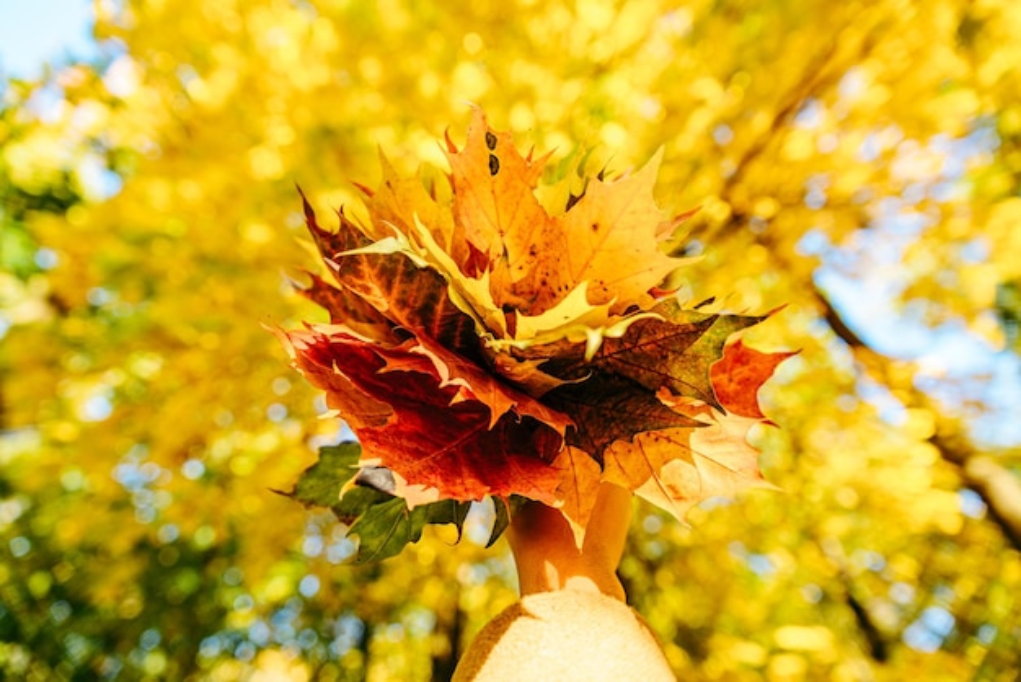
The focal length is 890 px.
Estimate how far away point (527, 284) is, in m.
0.556
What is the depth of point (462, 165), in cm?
55.3
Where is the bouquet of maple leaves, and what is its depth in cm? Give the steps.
Pixel: (519, 349)
Edge pixels: (279, 335), (764, 379)
Apparent span = √((764 - 279)² + (379 - 335)²) = 487 px
True span ≈ 29.0 cm
Distance from the camera = focal length × true span / apparent span = 890 × 29.0 / 487 = 53.0 cm
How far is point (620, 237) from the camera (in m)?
0.529
